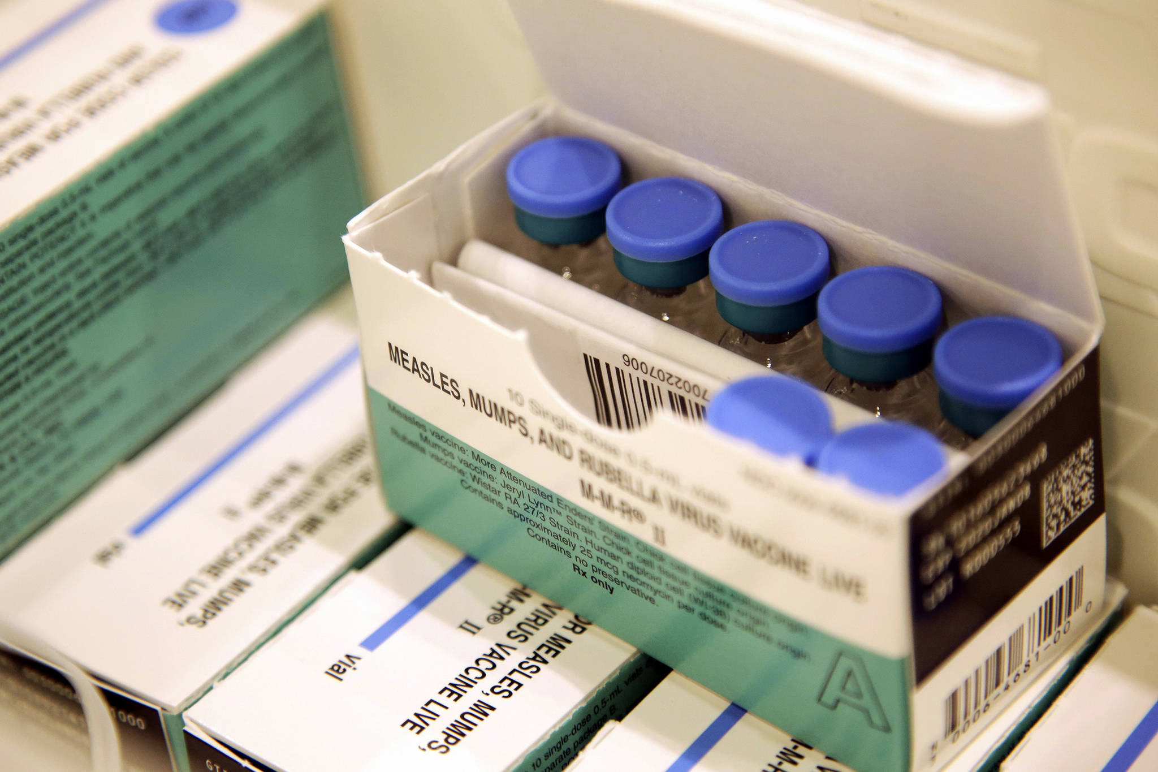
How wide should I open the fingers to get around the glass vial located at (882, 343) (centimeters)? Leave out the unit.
1.5
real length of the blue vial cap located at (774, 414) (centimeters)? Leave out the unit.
1.5
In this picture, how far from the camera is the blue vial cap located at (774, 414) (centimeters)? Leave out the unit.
22.0
